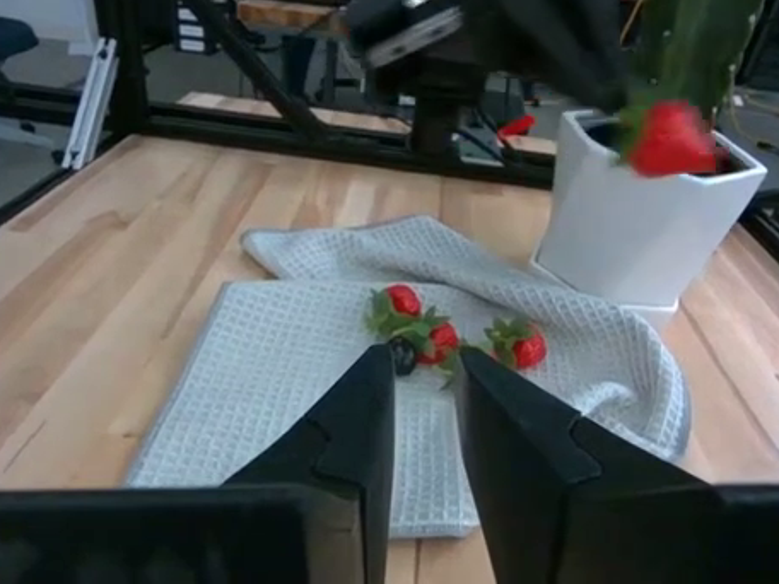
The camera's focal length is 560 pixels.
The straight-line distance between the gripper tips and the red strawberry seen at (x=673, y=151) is 18 centimeters.
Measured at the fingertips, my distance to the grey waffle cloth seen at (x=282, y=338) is 28 centimeters.
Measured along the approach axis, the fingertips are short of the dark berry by 22 centimeters.
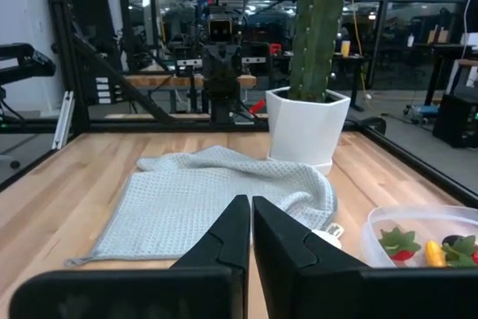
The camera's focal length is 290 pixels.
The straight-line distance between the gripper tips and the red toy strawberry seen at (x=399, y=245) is 28 centimeters.
